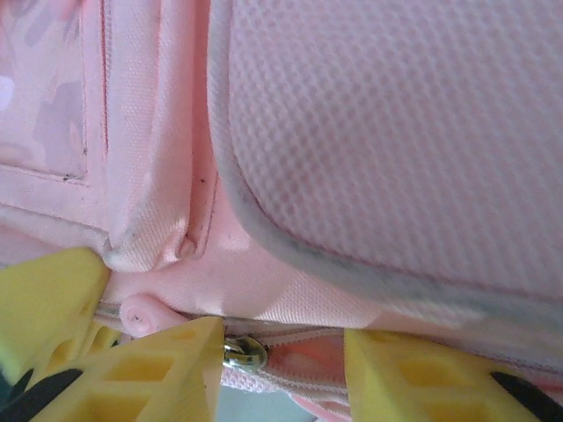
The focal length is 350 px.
Output the position of the silver zip slider minus the position of the fingertips, along camera axes x right, y down, z forward, in m.

(-0.011, 0.004, -0.002)

